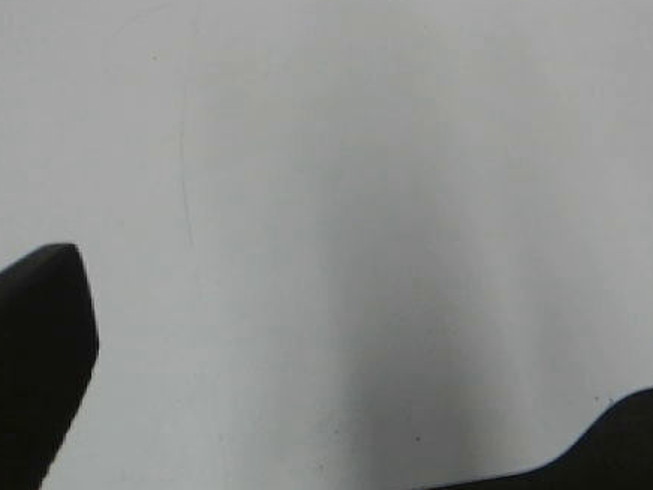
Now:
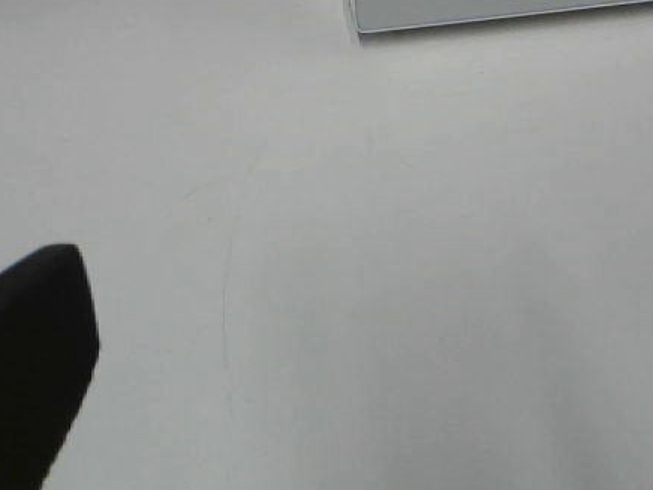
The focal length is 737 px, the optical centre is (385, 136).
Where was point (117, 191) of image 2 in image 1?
[30, 29]
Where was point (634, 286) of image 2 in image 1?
[646, 164]
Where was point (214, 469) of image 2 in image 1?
[185, 375]
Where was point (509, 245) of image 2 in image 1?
[510, 111]
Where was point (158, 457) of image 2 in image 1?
[119, 362]
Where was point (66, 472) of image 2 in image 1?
hidden
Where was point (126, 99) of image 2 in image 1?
out of view
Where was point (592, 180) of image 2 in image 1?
[609, 29]
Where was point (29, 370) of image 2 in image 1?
on the gripper
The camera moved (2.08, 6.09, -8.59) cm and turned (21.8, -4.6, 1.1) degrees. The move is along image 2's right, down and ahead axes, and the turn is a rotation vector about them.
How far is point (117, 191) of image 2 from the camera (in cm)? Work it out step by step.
In image 1: (30, 29)
Lens distortion: small
Without the rotation = (30, 29) rotated by (-21.8, 4.6, -1.1) degrees = (96, 319)
Shift in y = 319 - 191 = 128 px
Pixels from centre = 319 - 136 = 183 px
Depth = (focal length × move down - pixels from centre × move ahead) / shift = (737 × 6.09 - 183 × (-8.59)) / 128 = (4488.33 - (-1571.97)) / 128 = 6060.3 / 128 = 47.3 cm
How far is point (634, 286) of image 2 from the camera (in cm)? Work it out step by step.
In image 1: (646, 164)
Lens distortion: small
Without the rotation = (646, 164) rotated by (-21.8, 4.6, -1.1) degrees = (747, 464)
Shift in y = 464 - 286 = 178 px
Pixels from centre = 464 - 136 = 328 px
Depth = (focal length × move down - pixels from centre × move ahead) / shift = (737 × 6.09 - 328 × (-8.59)) / 178 = (4488.33 - (-2817.52)) / 178 = 7305.85 / 178 = 41.0 cm
